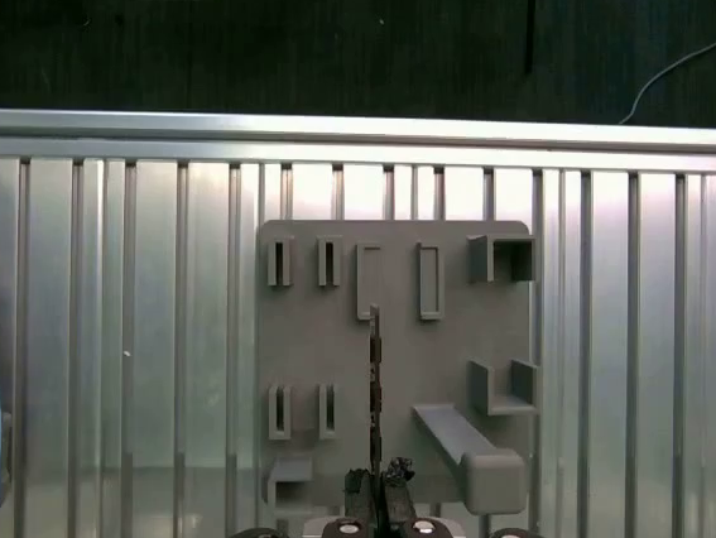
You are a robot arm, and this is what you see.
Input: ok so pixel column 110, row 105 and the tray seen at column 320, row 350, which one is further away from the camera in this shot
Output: pixel column 110, row 105
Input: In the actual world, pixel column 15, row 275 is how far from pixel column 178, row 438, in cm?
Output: 17.3
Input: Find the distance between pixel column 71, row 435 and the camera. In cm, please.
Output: 36.5
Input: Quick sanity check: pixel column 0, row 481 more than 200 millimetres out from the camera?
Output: Yes.
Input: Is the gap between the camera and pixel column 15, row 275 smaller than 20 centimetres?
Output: No.
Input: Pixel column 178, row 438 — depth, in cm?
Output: 37.2
